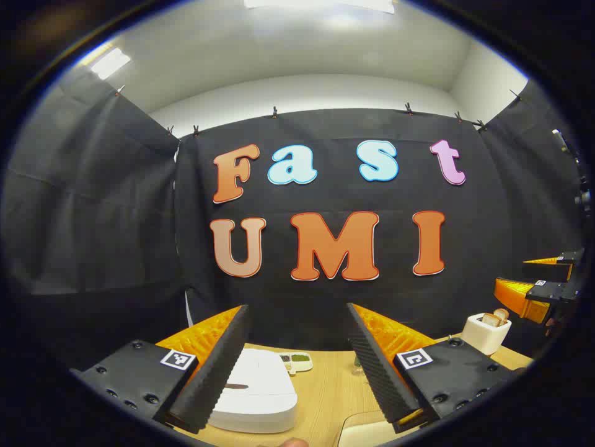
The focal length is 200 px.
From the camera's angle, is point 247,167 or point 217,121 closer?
point 247,167

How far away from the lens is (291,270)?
0.82m

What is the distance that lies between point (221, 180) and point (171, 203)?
0.37 metres

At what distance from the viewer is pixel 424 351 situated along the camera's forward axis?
5.8 cm

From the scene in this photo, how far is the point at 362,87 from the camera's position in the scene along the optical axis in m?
0.91

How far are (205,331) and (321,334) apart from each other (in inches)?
31.66

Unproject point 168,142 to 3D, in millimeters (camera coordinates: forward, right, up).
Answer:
(1061, -892, 648)

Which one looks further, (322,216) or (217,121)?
(217,121)

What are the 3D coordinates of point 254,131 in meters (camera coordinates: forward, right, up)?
(1.024, -0.248, 0.612)

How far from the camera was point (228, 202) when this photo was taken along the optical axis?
99.3 centimetres

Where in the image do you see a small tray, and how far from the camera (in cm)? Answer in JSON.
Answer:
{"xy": [297, 361], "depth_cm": 59.9}

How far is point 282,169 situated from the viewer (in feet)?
3.02

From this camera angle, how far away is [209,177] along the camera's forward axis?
106.0 centimetres

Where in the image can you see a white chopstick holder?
(486,334)

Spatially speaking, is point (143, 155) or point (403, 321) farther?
point (143, 155)

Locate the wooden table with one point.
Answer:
[331,391]

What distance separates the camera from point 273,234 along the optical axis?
34.34 inches

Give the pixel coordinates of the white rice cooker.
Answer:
[256,391]

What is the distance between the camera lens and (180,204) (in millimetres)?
1053

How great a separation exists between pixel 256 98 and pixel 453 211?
1489mm

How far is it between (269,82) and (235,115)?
460mm
